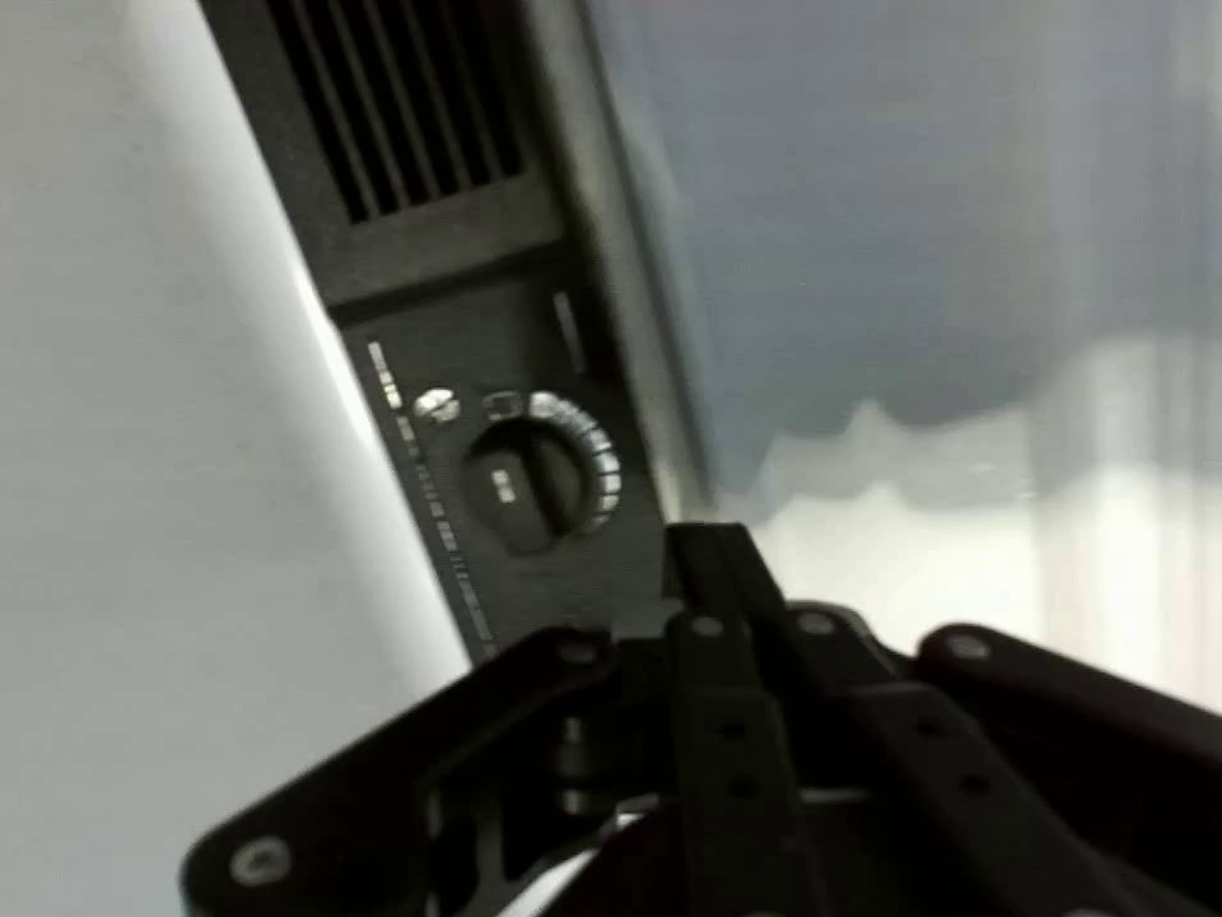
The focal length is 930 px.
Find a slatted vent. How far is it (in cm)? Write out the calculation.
Position in the image: (391, 55)
Edge pixels: (310, 112), (490, 58)
Span in pixels = √((490 − 310)² + (112 − 58)²) = 188 px
Physical span ≈ 3.2 cm
Distance from the camera = focal length × physical span ÷ span in pixels = 930 × 3.2 ÷ 188 = 15.8 cm
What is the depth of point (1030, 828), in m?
0.081
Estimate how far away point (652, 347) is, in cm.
17.7
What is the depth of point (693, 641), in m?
0.124
